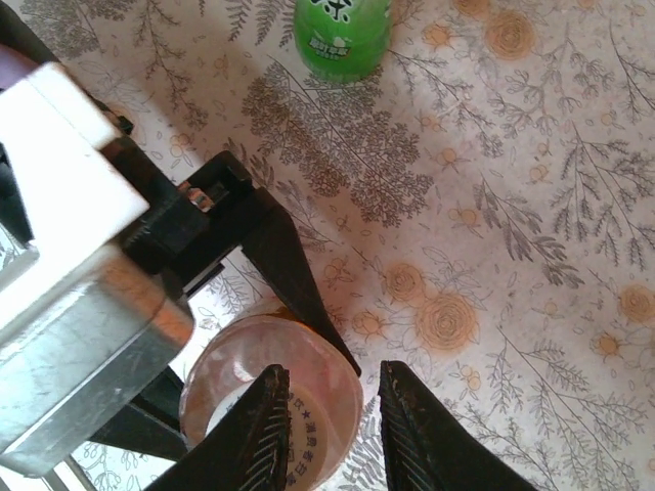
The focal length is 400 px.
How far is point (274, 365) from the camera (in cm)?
8.8
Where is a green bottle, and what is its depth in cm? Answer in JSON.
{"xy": [342, 35], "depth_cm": 23.4}
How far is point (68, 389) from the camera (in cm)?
7.0
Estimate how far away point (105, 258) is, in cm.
7.2
